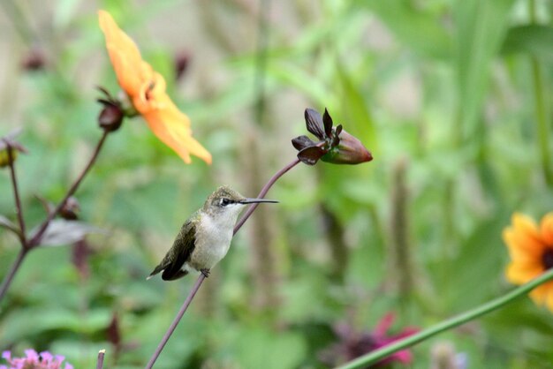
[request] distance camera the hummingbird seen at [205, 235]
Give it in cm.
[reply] It's about 57.6 centimetres away.
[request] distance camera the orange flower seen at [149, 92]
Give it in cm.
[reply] It's about 69.3 centimetres away.
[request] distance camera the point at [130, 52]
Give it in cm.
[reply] It's about 66.2 centimetres away.
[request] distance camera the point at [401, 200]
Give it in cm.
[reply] It's about 97.2 centimetres away.
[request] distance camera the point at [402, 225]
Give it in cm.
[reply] It's about 98.7 centimetres away.
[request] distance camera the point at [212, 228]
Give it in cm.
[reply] It's about 57.2 centimetres away.
